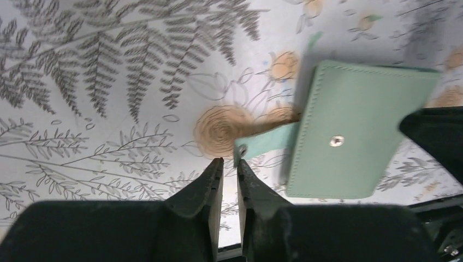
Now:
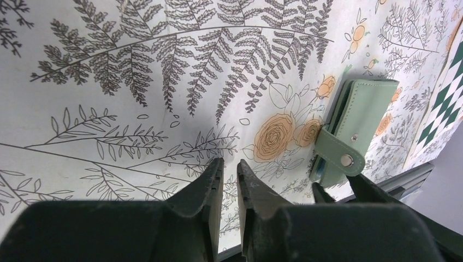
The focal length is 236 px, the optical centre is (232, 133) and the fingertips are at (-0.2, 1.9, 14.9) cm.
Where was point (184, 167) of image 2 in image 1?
[118, 164]
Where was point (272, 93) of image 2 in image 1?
[195, 84]
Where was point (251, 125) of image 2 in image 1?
[183, 121]
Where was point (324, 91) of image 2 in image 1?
[282, 73]
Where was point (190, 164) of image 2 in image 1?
[125, 161]
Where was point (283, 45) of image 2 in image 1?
[185, 33]
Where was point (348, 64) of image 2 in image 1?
[313, 32]
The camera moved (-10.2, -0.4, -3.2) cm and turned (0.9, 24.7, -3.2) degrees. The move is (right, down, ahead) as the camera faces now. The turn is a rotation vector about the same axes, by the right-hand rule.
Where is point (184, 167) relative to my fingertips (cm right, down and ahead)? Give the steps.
Match in image 1: (118, 164)
Lens distortion: small
With the camera's turn undone = (118, 164) rotated by (-0.9, -24.7, 3.2) degrees = (-58, 169)
Disparity in x = -58 - 184 = -242 px
Pixels from centre = -58 - 232 = -290 px
Depth = (focal length * move right - pixels from centre * move ahead) / disparity = (236 * (-10.2) - (-290) * (-3.2)) / (-242) = (-2407.2 - 928) / (-242) = -3335.2 / (-242) = 13.8 cm
Right of the camera = (x - centre x) * depth / focal length = (184 - 232) * 13.8 / 236 = -2.8 cm
Down from the camera = (y - centre y) * depth / focal length = (167 - 133) * 13.8 / 236 = 2.0 cm
From the fingertips = (right, down, depth) - fingertips = (-2.8, 2.0, 13.8) - (-0.2, 1.9, 14.9) = (-2.6, 0.1, -1.1) cm
Between the fingers? maybe
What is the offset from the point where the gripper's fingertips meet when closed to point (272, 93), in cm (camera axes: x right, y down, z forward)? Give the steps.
Match in image 1: (195, 84)
Lens distortion: small
With the camera's turn undone = (195, 84) rotated by (-0.9, -24.7, 3.2) degrees = (79, 74)
Disparity in x = 79 - 272 = -193 px
Pixels from centre = 79 - 232 = -153 px
Depth = (focal length * move right - pixels from centre * move ahead) / disparity = (236 * (-10.2) - (-153) * (-3.2)) / (-193) = (-2407.2 - 489.6) / (-193) = -2896.8 / (-193) = 15.0 cm
Right of the camera = (x - centre x) * depth / focal length = (272 - 232) * 15.0 / 236 = 2.5 cm
Down from the camera = (y - centre y) * depth / focal length = (93 - 133) * 15.0 / 236 = -2.5 cm
From the fingertips = (right, down, depth) - fingertips = (2.5, -2.5, 15.0) - (-0.2, 1.9, 14.9) = (2.7, -4.4, 0.1) cm
Between the fingers? no
